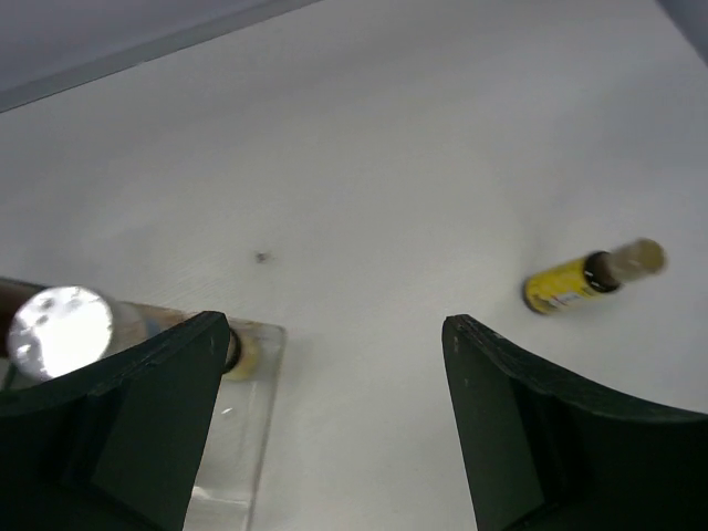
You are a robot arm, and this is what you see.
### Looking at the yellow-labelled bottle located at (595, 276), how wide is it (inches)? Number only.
1.4

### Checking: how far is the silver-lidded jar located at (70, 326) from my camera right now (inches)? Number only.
9.8

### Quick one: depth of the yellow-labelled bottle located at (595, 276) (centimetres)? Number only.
34.0

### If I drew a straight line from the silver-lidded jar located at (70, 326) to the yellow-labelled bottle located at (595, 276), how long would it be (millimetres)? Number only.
370

